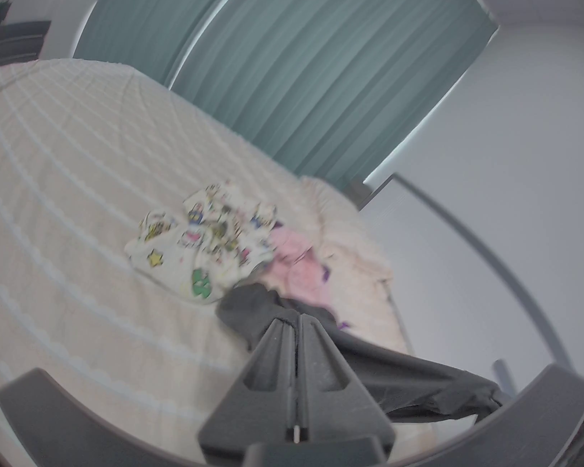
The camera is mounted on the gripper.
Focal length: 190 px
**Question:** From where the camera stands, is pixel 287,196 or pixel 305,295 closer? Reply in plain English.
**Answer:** Should be pixel 305,295.

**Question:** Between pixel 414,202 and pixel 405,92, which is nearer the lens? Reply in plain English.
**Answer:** Pixel 414,202 is the nearer one.

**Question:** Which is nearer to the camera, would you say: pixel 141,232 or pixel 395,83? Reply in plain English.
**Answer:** Pixel 141,232, I think.

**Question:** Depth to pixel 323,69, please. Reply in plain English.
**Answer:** 104.2 centimetres from the camera.

